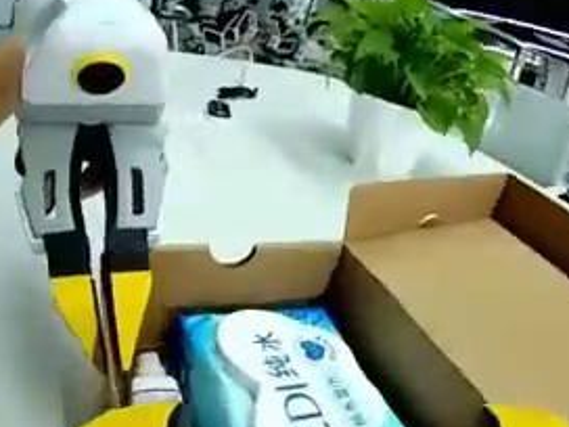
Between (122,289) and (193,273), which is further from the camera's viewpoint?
(193,273)

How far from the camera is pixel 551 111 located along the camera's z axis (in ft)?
5.08

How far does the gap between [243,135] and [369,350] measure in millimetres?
609

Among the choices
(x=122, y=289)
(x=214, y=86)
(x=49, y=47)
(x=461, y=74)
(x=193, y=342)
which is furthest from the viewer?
(x=214, y=86)

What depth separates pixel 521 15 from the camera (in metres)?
4.21

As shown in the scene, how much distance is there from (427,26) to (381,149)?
0.22m

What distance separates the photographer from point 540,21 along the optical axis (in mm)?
4117

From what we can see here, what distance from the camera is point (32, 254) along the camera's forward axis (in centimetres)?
34.5

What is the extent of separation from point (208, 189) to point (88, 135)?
335 millimetres

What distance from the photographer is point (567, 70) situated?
4.19 m

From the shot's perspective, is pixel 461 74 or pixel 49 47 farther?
pixel 461 74

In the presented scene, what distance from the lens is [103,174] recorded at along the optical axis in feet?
0.75

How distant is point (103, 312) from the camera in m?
0.19

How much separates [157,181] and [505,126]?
1.81 m

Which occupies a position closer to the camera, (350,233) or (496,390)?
(496,390)

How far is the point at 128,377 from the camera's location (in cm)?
22.3

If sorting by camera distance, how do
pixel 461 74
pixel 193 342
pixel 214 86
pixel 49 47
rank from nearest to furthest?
pixel 49 47, pixel 193 342, pixel 461 74, pixel 214 86

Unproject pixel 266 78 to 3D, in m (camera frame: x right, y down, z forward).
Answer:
(-0.064, -0.459, 1.456)

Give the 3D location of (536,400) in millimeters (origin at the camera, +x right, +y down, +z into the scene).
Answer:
(119, 90, 172)

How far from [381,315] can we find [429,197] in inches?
4.00

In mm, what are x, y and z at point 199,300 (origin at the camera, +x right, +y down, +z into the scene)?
(-51, 52, 258)

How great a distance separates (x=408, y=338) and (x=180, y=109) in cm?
76.1

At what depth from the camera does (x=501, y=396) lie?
0.17 metres
